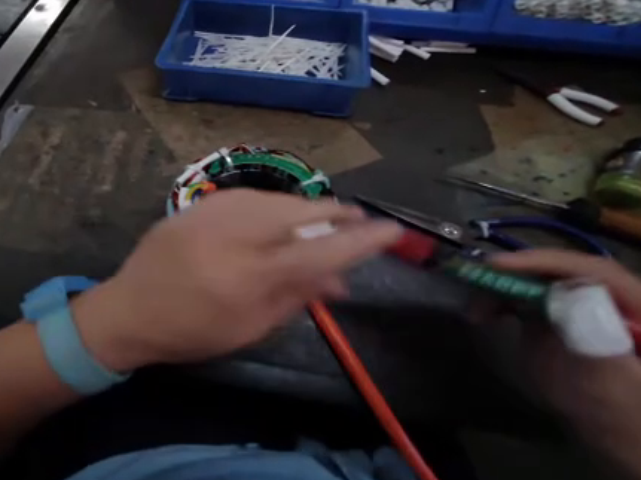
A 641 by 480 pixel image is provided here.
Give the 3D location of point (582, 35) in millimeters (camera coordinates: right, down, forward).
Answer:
(269, -282, 511)

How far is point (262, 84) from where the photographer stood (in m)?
0.399

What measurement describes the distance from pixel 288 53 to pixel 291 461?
0.476m

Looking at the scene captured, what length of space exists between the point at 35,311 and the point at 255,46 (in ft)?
1.338

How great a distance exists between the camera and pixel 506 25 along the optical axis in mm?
489

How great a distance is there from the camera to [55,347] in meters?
0.215

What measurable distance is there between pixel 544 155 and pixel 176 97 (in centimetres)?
35.1

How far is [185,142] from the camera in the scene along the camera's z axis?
41.3cm

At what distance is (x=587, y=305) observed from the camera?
9.32 inches

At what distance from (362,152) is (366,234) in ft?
0.799

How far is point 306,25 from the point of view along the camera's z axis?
0.453 meters

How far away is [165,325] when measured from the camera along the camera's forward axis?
215 mm

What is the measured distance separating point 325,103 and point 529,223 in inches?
8.34

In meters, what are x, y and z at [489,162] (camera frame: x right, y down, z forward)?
(0.149, -0.096, 0.468)

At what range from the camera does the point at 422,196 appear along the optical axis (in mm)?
439

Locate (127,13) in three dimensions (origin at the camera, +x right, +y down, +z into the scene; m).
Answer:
(-0.226, -0.362, 0.471)

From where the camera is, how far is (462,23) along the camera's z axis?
1.590 ft
